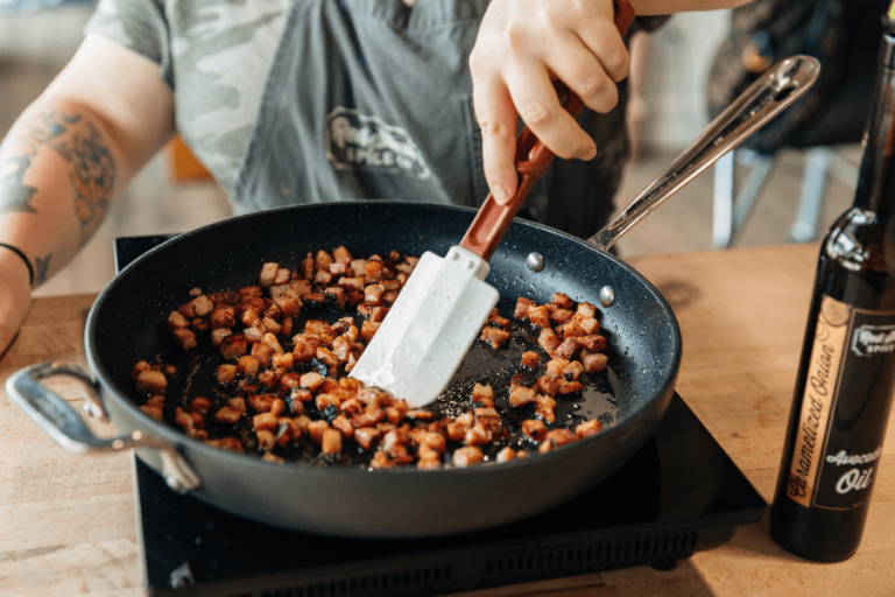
dist the spatula blade seen at column 429, row 327 to the pan rim seen at column 359, row 470 (cm) = 16.1
depth at the point at column 220, row 384 (cm) = 64.4
depth reading for the bottle label (cm) = 52.6
